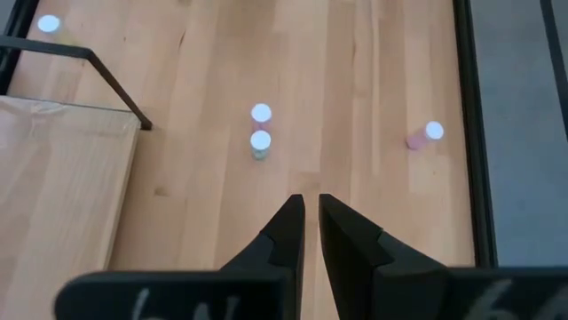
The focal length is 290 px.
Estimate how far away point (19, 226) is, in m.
0.34
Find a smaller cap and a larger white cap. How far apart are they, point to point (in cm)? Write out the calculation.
Smaller cap: at (261, 138), depth ≈ 37.7 cm
Larger white cap: at (48, 22), depth ≈ 38.9 cm
Difference across the image ≈ 33.2 cm
Depth difference = 38.9 - 37.7 = 1.2 cm
Distance = √(difference across the image² + depth difference²) = √(33.2² + 1.2²) = 33.2 cm
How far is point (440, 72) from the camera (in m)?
0.50
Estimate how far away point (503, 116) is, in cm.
137.4
